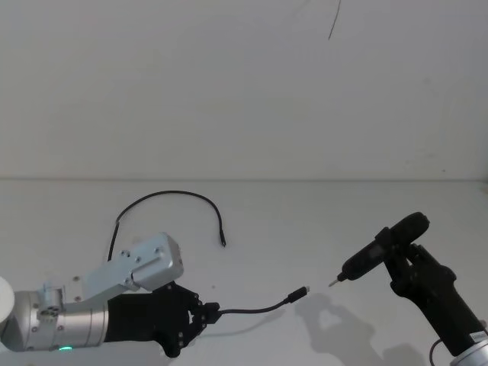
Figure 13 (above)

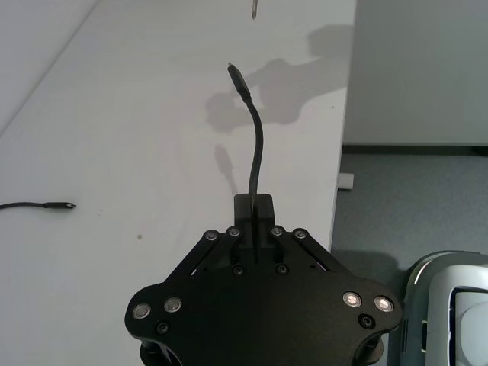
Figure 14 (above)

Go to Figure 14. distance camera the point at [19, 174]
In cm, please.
Roughly 34.4 cm.

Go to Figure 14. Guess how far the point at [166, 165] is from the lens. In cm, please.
Roughly 32.6 cm.

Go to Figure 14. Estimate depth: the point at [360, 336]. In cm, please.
Roughly 8.9 cm.

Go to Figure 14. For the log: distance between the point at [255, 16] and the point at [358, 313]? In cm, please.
Roughly 50.2 cm.

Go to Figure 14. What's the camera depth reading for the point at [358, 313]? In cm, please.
Roughly 9.6 cm.

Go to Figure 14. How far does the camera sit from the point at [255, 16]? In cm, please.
Roughly 48.6 cm.

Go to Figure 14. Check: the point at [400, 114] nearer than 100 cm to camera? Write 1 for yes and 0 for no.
1

